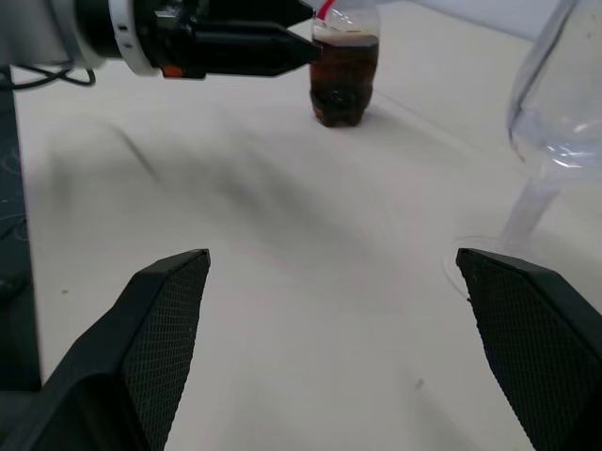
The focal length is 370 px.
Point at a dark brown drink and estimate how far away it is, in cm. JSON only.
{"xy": [341, 75], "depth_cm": 35.3}
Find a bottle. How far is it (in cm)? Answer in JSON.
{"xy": [345, 28], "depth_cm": 33.8}
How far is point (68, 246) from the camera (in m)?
0.27
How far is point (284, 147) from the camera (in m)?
0.37
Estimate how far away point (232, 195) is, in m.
0.31
